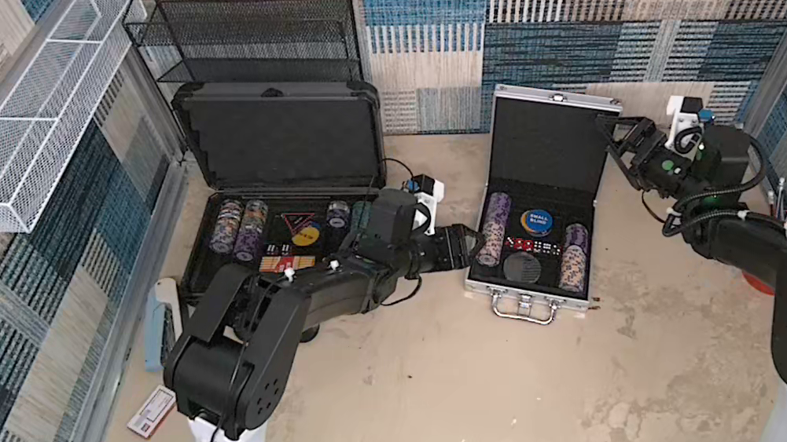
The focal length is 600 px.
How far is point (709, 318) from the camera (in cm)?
97.0
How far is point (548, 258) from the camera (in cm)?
103.0
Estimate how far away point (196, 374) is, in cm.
52.1
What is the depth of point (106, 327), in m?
1.011
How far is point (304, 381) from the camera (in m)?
0.912
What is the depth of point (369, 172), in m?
1.052
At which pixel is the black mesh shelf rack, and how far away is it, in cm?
(213, 26), 105.5 cm
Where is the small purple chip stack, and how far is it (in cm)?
(337, 215), 105.8 cm
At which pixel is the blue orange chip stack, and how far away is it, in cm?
(222, 240), 102.2 cm
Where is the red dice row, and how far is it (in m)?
(513, 242), 1.041 m
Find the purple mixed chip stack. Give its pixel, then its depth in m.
(248, 241), 1.021 m
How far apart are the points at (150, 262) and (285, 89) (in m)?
0.436
